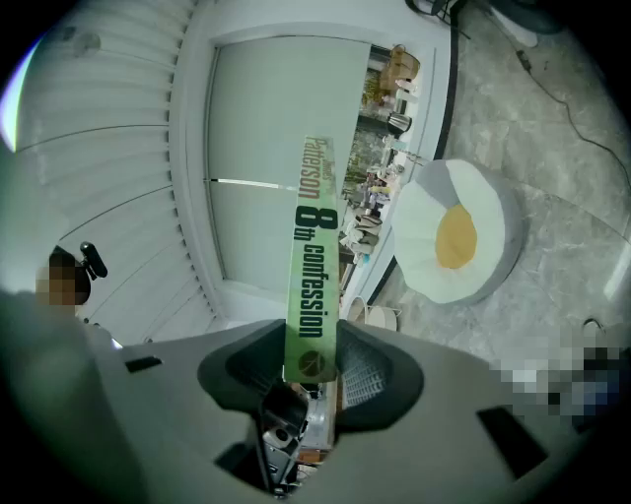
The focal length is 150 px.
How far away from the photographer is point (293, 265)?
10.6 centimetres

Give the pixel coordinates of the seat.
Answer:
[454, 237]

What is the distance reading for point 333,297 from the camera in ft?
0.322

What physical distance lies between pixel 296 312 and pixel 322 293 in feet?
0.073

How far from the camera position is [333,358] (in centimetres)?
8.4

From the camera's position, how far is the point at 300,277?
0.103 m

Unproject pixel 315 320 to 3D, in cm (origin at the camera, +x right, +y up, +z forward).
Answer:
(0.0, -4.7, 9.3)

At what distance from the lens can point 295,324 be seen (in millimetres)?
92

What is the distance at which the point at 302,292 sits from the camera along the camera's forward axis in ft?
0.328

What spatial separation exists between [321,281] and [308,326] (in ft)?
0.104

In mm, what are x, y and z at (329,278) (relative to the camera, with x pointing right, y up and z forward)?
(10, -20, 102)

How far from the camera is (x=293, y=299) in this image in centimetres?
9.9

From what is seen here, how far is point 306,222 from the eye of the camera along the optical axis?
11.4 centimetres
